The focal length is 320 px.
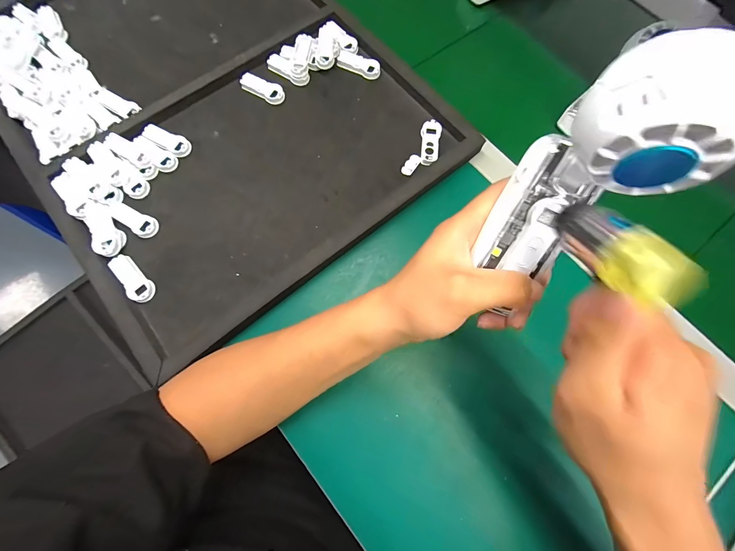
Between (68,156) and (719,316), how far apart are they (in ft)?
3.272

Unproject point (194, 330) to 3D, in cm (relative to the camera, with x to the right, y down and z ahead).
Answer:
(-16.8, 5.3, 30.8)

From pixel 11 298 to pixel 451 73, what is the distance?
1.456 m

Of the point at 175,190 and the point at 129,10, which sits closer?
the point at 175,190

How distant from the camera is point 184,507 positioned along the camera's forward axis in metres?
0.230

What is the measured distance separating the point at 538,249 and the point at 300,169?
272 mm

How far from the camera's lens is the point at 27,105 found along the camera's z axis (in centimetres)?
36.4

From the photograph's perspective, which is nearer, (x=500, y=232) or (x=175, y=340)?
(x=500, y=232)

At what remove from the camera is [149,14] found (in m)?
0.417

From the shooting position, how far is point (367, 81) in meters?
0.399

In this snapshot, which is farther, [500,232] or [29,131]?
[29,131]

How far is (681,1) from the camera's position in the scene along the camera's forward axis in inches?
17.83

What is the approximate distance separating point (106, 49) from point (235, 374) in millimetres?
442

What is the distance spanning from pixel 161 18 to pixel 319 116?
262mm

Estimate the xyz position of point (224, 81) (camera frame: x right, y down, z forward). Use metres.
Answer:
(-0.175, -0.239, 0.388)

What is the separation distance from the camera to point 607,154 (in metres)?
0.141

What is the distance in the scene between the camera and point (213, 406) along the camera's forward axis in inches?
9.69

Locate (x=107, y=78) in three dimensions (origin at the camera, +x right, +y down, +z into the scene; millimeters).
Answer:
(-318, -241, 388)

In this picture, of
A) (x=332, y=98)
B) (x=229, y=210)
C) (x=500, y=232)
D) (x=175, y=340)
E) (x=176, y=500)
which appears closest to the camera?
(x=500, y=232)

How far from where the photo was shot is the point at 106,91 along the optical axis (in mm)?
381

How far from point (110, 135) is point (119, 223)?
0.106 m

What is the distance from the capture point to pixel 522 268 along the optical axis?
0.199m

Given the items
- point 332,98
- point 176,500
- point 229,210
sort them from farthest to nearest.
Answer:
point 332,98 > point 229,210 > point 176,500
